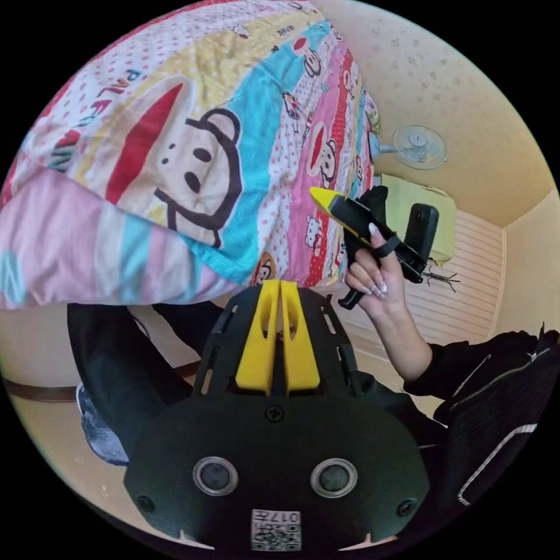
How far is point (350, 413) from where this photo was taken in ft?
0.147

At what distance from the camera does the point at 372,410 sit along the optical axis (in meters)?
0.045

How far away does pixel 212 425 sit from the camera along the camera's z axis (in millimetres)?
41

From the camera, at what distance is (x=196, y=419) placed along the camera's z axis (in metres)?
0.041

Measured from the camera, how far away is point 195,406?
0.149 ft

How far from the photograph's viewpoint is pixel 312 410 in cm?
4.7

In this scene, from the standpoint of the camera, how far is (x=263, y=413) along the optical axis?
0.151 feet

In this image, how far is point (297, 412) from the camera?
4.6 centimetres

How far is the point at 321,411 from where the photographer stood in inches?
1.83
